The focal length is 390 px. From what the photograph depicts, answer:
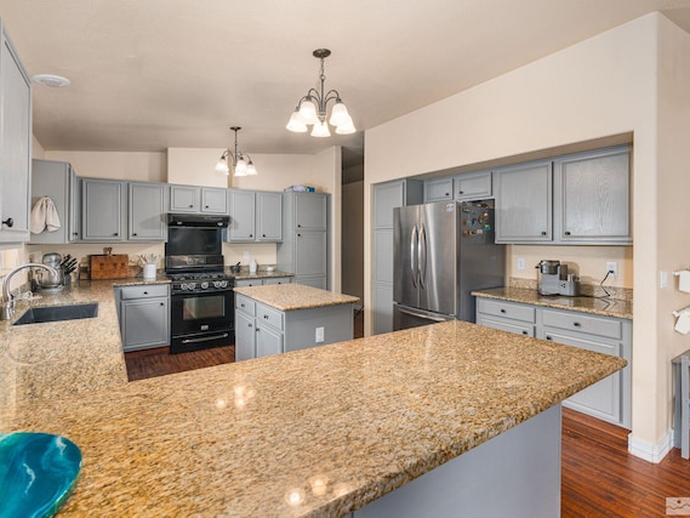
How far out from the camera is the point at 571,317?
2.80 metres

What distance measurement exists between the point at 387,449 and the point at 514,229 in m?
3.04

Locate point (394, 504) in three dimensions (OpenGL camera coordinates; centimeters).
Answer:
(12, -60, -95)

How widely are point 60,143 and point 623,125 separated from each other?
5.64 meters

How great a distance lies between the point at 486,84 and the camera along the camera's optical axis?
10.7ft

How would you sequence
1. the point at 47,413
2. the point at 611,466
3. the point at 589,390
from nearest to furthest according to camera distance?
1. the point at 47,413
2. the point at 611,466
3. the point at 589,390

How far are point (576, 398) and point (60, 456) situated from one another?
10.4 feet

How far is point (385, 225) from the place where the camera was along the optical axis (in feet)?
14.7

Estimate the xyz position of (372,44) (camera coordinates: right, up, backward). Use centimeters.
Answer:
(19, 145, -262)

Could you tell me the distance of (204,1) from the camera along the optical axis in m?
2.14

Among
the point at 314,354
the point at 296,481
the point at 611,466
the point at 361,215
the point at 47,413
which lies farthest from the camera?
the point at 361,215

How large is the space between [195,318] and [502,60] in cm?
413

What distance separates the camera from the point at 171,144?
4992 millimetres

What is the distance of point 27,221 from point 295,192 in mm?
3901

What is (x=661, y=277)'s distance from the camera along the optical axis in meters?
2.34

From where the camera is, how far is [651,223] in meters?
2.31

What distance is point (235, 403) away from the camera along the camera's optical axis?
1017mm

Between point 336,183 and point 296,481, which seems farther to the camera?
point 336,183

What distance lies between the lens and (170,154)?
5.09 m

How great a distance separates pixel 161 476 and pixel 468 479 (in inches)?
33.7

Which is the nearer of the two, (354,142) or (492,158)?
(492,158)

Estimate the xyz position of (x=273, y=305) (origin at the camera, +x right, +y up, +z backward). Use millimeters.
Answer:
(-521, -335, -2838)

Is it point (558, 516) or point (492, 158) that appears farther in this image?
point (492, 158)
